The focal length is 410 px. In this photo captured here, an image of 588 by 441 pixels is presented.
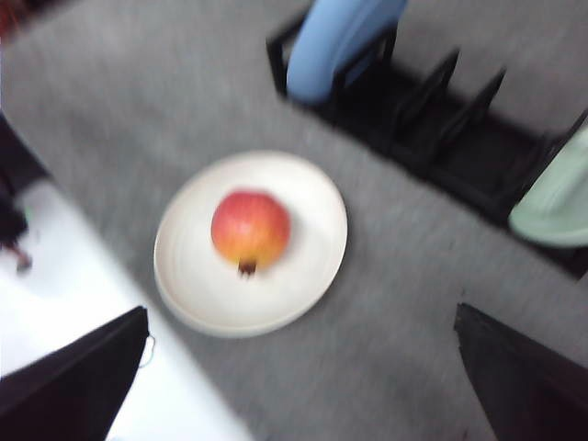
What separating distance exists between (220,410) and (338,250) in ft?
0.596

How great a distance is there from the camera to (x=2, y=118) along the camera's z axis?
0.609 metres

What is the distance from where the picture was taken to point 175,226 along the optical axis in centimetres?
45.3

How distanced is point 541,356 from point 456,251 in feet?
1.110

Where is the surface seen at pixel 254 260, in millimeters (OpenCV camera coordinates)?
(-45, 39, 393)

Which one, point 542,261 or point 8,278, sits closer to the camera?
point 542,261

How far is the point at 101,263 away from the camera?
46.4cm

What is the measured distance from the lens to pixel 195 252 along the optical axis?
446mm

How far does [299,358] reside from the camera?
38.2 centimetres

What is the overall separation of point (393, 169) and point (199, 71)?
32.8 cm

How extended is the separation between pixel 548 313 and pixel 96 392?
1.281 ft

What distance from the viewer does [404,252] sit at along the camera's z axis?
16.64 inches

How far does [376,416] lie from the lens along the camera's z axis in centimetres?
34.9

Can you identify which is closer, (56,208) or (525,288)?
(525,288)

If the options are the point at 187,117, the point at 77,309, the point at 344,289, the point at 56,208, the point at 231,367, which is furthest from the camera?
the point at 187,117

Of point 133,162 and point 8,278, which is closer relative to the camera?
point 8,278

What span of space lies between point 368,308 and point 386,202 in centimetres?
12.2

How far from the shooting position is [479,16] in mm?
587

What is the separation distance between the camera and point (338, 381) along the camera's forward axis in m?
0.367

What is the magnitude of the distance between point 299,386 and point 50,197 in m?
0.392

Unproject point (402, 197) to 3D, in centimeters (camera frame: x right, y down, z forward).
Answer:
(11.1, -2.4, 45.6)

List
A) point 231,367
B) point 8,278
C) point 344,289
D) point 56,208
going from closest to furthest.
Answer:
point 231,367 < point 344,289 < point 8,278 < point 56,208

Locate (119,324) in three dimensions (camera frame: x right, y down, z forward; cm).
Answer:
(-4.7, 2.7, 10.9)
